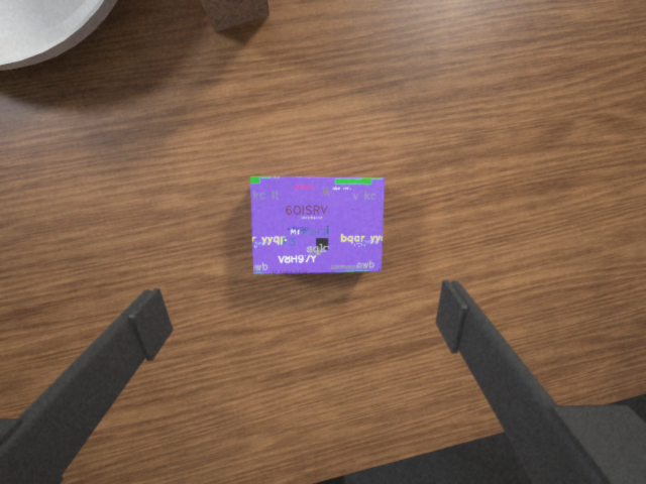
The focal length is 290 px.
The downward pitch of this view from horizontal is 80°.
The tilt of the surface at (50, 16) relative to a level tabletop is 0°.
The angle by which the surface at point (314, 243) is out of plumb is 90°.
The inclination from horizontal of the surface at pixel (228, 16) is 90°.
